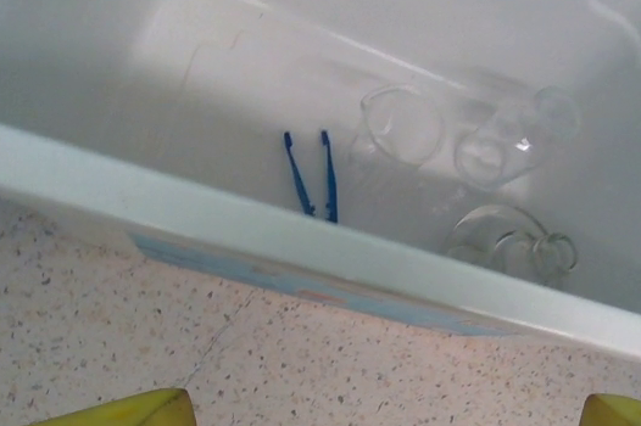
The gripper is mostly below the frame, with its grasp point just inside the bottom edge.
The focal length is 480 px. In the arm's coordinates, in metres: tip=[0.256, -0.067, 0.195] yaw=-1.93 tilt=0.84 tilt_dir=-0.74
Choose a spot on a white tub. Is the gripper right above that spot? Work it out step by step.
White tub: at (152, 74)
Going straight down, the gripper lands at: (258, 396)
Error right in the picture: about -0.077 m
Error up in the picture: about 0.183 m
Picture right, in the arm's axes = (cos(yaw), sin(yaw)) = (cos(-1.93), sin(-1.93)) = (-0.352, -0.936)
Picture up, in the arm's axes = (-sin(yaw), cos(yaw)) = (0.936, -0.352)
Move = error right * picture right + error up * picture up = -0.077 * (-0.352, -0.936) + 0.183 * (0.936, -0.352) = (0.198, 0.008) m
New position = tip + move = (0.256, -0.067) + (0.198, 0.008) = (0.454, -0.059) m
Length of the move = sqrt(0.198^2 + 0.008^2) = 0.198 m
Lined up (within 0.02 m)? 0.198 >= 0.02, so no
